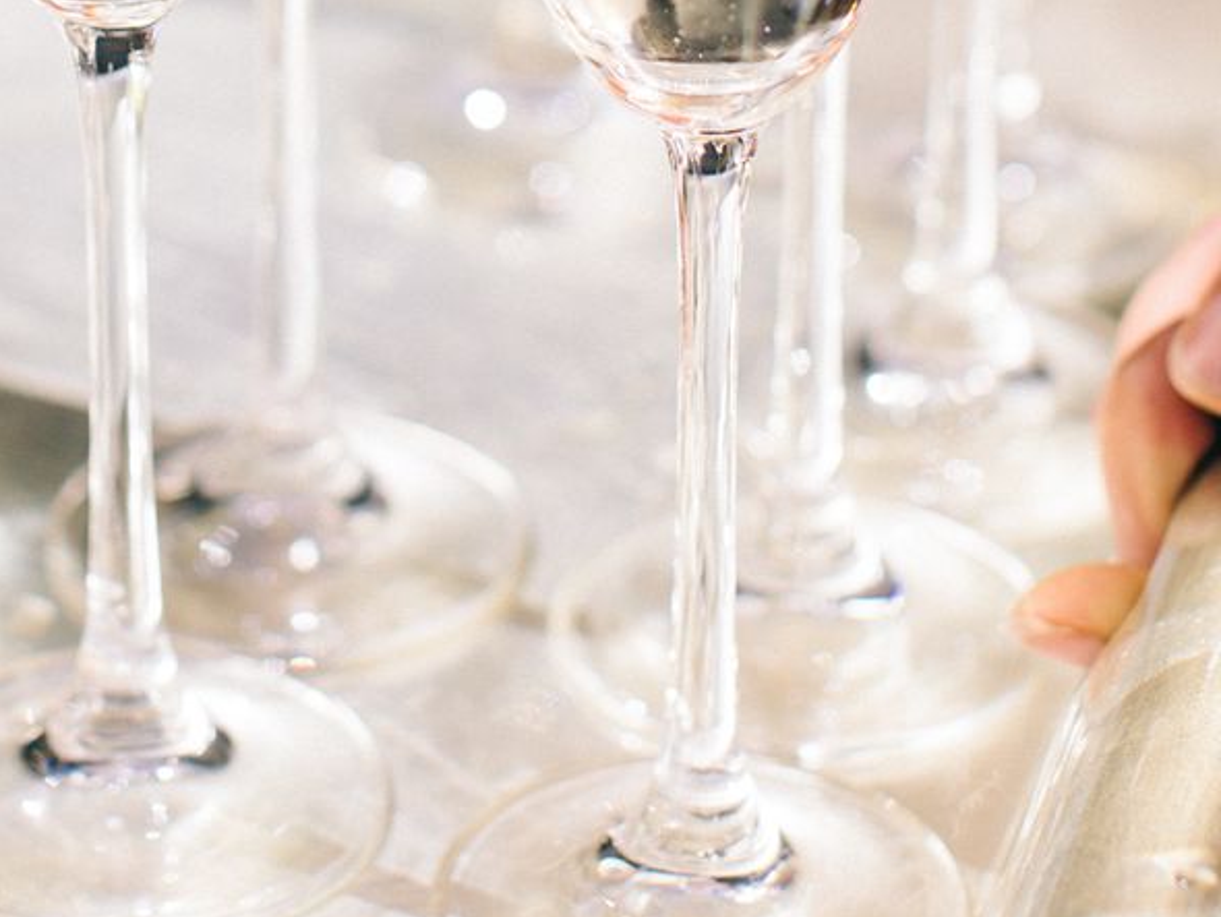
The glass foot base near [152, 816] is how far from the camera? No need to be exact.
0.61 m, roughly.
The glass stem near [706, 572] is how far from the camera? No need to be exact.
0.58 m, roughly.
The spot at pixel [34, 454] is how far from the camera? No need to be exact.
0.68 m, roughly.
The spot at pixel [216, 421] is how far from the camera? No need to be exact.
0.70 m, roughly.
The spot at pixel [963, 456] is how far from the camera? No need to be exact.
0.69 m, roughly.
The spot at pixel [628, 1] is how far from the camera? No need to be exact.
0.54 m, roughly.
